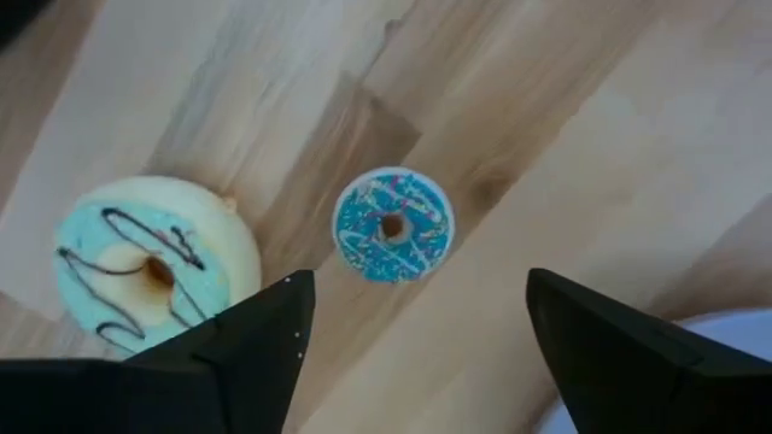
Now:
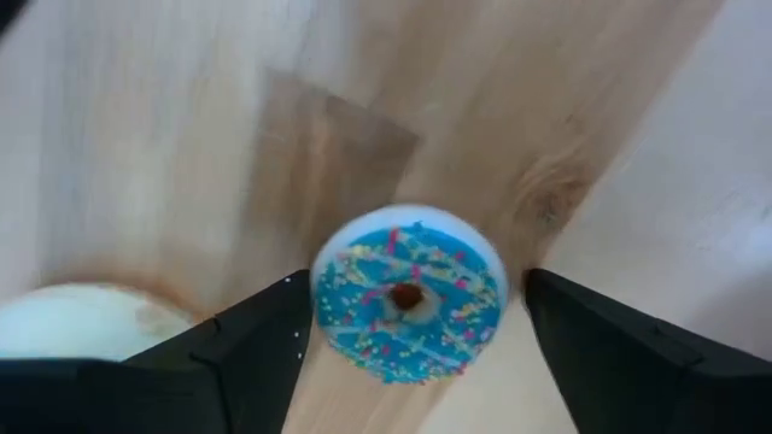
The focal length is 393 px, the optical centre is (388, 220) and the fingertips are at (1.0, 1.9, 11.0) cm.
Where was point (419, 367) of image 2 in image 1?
[393, 268]
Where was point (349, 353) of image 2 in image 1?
[352, 250]
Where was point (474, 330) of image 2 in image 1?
[431, 248]
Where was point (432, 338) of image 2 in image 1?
[404, 251]
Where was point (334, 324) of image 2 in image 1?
[348, 229]
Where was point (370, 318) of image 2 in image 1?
[370, 232]
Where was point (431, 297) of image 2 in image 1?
[407, 226]
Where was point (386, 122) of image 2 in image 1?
[403, 120]
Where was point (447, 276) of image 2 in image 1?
[422, 208]
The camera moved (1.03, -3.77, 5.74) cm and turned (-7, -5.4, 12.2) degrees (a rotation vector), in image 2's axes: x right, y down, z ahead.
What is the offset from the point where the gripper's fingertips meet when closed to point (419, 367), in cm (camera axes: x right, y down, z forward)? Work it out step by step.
Match in image 1: (393, 268)
Lens distortion: small
With the camera's turn undone = (393, 268) rotated by (7, 5.4, -12.2) degrees = (435, 214)
Shift in y = 214 - 367 = -153 px
Pixels from centre = 214 - 220 = -6 px
Depth = (focal length × move down - pixels from centre × move ahead) / shift = (393 × (-3.77) - (-6) × 5.74) / (-153) = (-1481.61 - (-34.44)) / (-153) = -1447.17 / (-153) = 9.5 cm
Right of the camera = (x - centre x) × depth / focal length = (419 - 388) × 9.5 / 393 = 0.7 cm
Down from the camera = (y - centre y) × depth / focal length = (367 - 220) × 9.5 / 393 = 3.6 cm
From the fingertips = (right, down, depth) - fingertips = (0.7, 3.6, 9.5) - (1.0, 1.9, 11.0) = (-0.3, 1.7, -1.5) cm
Between the fingers? maybe
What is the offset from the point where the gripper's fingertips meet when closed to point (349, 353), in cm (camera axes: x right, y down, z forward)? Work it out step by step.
Match in image 1: (352, 250)
Lens distortion: small
With the camera's turn undone = (352, 250) rotated by (7, 5.4, -12.2) degrees = (391, 205)
Shift in y = 205 - 353 = -148 px
Pixels from centre = 205 - 220 = -15 px
Depth = (focal length × move down - pixels from centre × move ahead) / shift = (393 × (-3.77) - (-15) × 5.74) / (-148) = (-1481.61 - (-86.1)) / (-148) = -1395.51 / (-148) = 9.4 cm
Right of the camera = (x - centre x) × depth / focal length = (349 - 388) × 9.4 / 393 = -0.9 cm
Down from the camera = (y - centre y) × depth / focal length = (353 - 220) × 9.4 / 393 = 3.2 cm
From the fingertips = (right, down, depth) - fingertips = (-0.9, 3.2, 9.4) - (1.0, 1.9, 11.0) = (-1.9, 1.3, -1.6) cm
Between the fingers? yes
